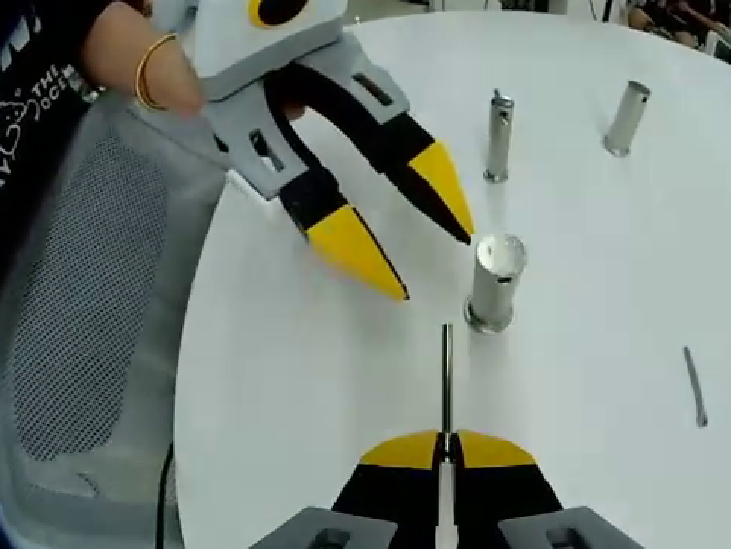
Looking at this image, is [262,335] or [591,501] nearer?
[591,501]

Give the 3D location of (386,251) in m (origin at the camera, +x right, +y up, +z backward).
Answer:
(0.013, 0.014, -0.198)

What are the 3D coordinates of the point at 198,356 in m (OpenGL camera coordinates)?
(-0.122, -0.055, -0.204)

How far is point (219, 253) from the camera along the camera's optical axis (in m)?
0.241

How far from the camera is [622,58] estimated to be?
0.255m

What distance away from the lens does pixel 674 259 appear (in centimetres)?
14.0

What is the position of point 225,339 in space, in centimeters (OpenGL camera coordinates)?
(-9.7, -4.2, -20.3)

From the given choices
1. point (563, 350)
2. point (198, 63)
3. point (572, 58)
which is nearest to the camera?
point (198, 63)

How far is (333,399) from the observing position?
0.166m

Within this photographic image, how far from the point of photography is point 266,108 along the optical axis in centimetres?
12.8

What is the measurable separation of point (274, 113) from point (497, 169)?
143mm

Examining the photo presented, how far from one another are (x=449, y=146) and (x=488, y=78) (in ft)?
0.398

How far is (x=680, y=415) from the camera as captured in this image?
3.97 inches

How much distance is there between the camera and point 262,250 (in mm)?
228

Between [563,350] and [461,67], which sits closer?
[563,350]

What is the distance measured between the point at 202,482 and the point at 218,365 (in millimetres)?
83

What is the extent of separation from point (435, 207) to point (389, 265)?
3.7cm

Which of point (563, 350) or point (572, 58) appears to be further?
point (572, 58)

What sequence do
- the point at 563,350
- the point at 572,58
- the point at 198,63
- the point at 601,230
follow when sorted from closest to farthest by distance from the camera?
the point at 198,63, the point at 563,350, the point at 601,230, the point at 572,58

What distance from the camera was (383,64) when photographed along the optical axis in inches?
12.60

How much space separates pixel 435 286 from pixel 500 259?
0.239ft

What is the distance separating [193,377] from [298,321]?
0.094 meters

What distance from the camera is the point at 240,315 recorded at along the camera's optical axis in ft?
0.682
